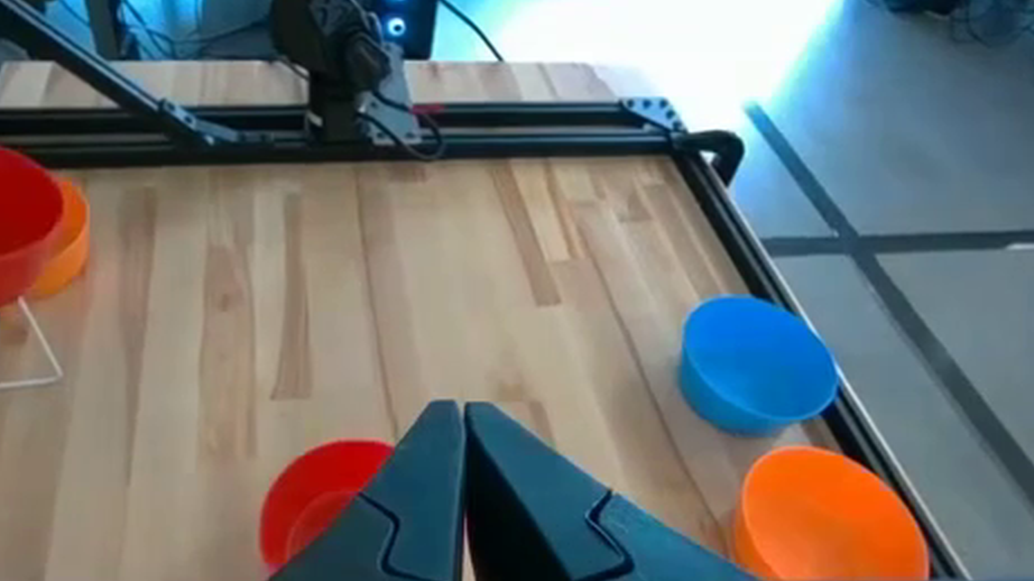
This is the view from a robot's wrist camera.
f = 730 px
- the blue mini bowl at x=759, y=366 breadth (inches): 4.7
